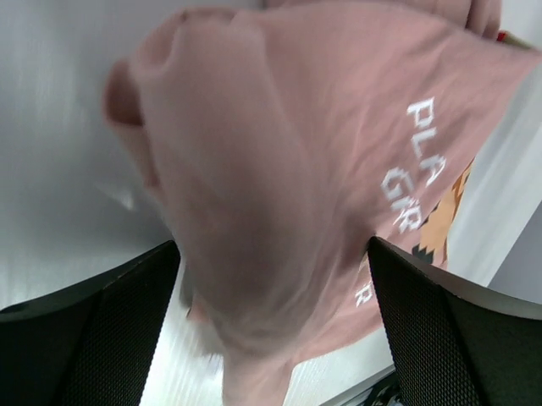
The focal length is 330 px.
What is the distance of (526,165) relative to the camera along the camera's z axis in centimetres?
38.4

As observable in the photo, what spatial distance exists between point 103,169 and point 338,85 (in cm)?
8.5

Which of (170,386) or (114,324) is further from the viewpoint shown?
(170,386)

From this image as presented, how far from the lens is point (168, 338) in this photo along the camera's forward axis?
16.6 centimetres

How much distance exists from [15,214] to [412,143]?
15.5cm

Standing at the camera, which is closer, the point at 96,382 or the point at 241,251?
the point at 96,382

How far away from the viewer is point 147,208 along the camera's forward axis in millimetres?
125

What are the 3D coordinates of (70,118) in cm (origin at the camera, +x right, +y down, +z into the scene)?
(-6.1, -2.5, 9.7)

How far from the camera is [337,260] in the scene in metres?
0.155

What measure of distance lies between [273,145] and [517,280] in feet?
2.514

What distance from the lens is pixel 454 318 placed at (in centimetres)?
7.7

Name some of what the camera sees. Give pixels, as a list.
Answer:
- blurred pink cloth (279, 169)

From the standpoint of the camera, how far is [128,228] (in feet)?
0.408

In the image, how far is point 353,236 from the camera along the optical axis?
15.4 cm

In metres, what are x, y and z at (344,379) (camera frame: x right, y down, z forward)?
(0.079, 0.195, 0.360)

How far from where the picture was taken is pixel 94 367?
3.17 inches

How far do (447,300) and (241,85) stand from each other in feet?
0.259
